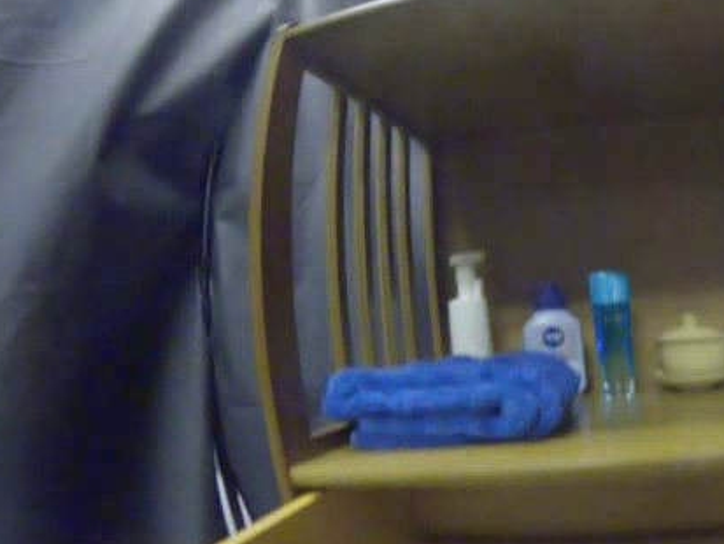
Input: depth from camera for the countertop seen at x=723, y=430
I need it in metres.
Output: About 0.301m.
Input: what depth is point x=363, y=358 at
I need it in metres.
Output: About 0.528m.
Input: What's the range from the camera to point x=700, y=236? I need it in metres.
Output: About 0.583m.
Input: Estimate, in the real 3D scene, the distance from the countertop seen at x=723, y=430 to point x=363, y=358. I need it in metres.
Output: About 0.322m.
Input: Work out how far point x=262, y=65 is from point x=326, y=430. I need it in metres.
Output: About 0.784m.
Input: Which sits closer to the camera, point x=326, y=430 or point x=174, y=499, in this frame?
Output: Point x=326, y=430.
Input: From where this photo was taken, how far away is point x=262, y=65? I need it in metres.
Output: About 0.964m.
Input: Could you estimate how far point x=607, y=492 is from the camera? I need it in metres.
Output: About 0.392m.
